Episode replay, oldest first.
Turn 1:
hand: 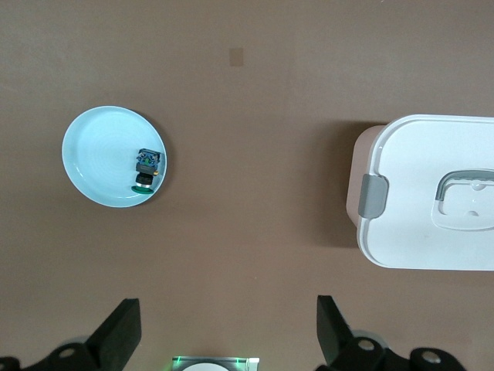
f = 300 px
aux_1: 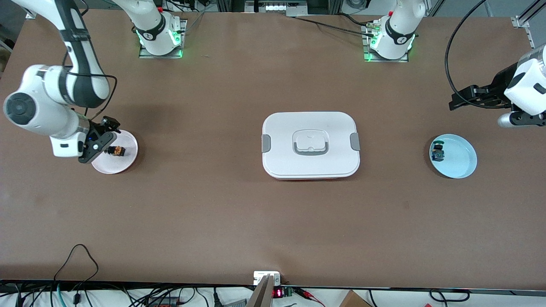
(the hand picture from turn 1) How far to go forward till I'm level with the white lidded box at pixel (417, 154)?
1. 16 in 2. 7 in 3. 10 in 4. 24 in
3
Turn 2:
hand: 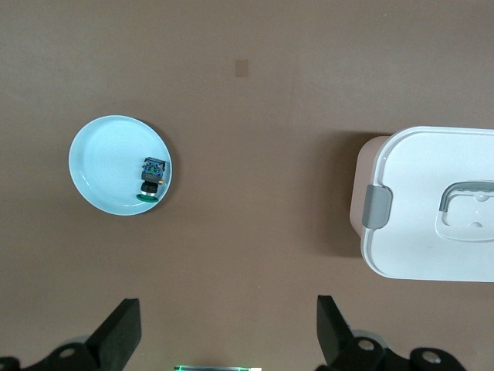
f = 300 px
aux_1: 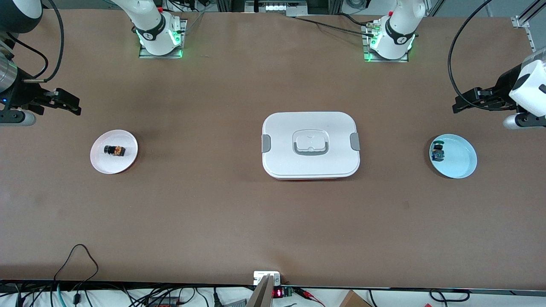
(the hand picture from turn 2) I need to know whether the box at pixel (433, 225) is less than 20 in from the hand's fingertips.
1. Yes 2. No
1
